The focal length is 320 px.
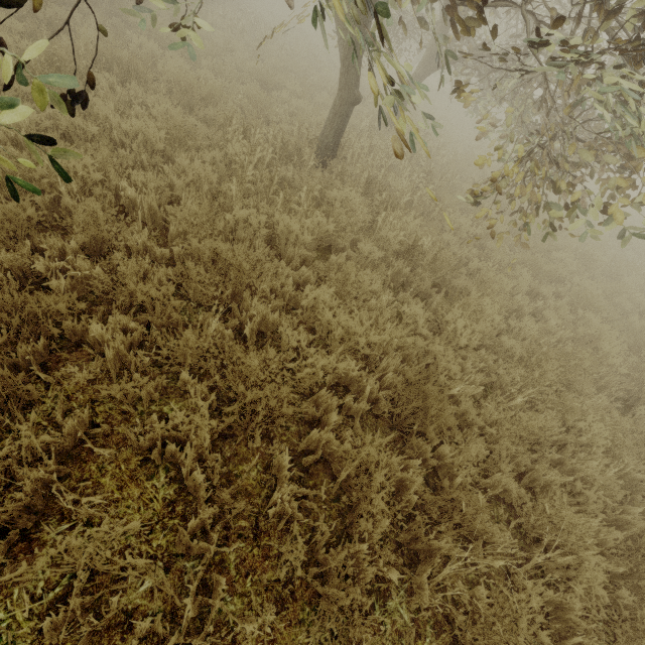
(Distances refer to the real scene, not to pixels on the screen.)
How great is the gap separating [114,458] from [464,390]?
3.59 meters

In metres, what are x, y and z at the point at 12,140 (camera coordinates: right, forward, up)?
(-3.88, 4.04, 2.28)

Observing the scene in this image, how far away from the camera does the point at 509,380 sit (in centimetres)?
429

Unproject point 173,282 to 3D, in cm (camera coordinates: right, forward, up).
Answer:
(-173, 376, 46)

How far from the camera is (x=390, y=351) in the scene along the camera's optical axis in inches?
152

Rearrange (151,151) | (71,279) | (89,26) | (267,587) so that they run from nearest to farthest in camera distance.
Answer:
(267,587) → (71,279) → (151,151) → (89,26)

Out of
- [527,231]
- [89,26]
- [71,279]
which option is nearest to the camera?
[71,279]

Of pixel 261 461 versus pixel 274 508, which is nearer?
pixel 274 508

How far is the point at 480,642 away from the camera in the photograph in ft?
7.15

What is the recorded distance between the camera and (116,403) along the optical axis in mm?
2691

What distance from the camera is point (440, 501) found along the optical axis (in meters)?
2.80

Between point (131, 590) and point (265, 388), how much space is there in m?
1.47

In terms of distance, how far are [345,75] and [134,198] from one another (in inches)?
173

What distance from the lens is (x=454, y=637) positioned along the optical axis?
2438 mm

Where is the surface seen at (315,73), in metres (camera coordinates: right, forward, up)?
(-0.26, 12.91, 9.99)

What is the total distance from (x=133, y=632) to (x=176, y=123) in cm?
593

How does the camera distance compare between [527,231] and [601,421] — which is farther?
[527,231]

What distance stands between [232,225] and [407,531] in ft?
12.8

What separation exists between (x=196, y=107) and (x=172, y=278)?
4.88m

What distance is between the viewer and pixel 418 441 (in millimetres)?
3229

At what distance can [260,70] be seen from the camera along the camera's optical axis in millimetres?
9617

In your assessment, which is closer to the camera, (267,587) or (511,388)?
(267,587)

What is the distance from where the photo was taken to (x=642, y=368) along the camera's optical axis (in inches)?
214
